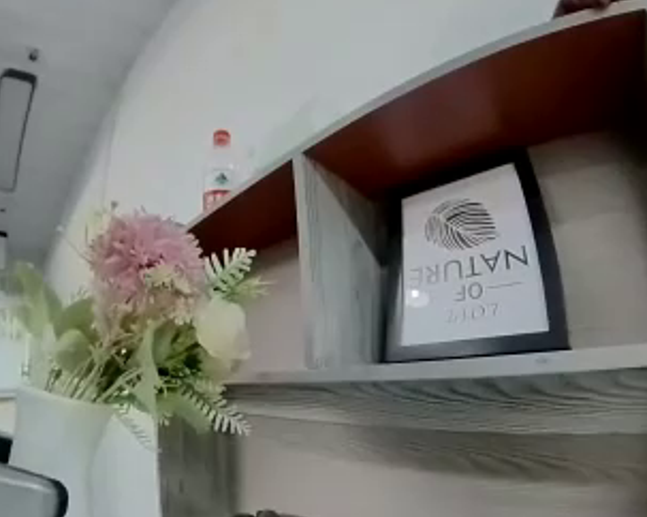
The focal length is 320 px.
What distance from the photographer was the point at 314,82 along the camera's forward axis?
0.527 meters

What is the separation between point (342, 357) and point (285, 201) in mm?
202

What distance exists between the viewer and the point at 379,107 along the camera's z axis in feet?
0.890

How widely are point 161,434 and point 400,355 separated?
37.8cm

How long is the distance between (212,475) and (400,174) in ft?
1.741

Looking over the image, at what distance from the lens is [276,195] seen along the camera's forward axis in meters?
0.381

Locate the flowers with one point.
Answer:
(141, 306)

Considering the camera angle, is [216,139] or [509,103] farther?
[216,139]

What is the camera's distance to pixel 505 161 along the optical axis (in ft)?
1.036

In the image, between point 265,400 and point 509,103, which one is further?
point 265,400

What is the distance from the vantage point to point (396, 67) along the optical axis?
0.436 m

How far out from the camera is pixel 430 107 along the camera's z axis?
10.75 inches

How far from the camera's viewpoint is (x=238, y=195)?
0.370 m

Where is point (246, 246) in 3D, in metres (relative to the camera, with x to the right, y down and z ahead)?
(-0.120, -0.021, 0.508)

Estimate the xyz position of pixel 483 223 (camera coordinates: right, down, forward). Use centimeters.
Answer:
(14.7, -3.6, 30.3)

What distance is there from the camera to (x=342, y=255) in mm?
326

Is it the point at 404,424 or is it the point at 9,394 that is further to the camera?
the point at 9,394

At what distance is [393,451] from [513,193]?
28.1 centimetres
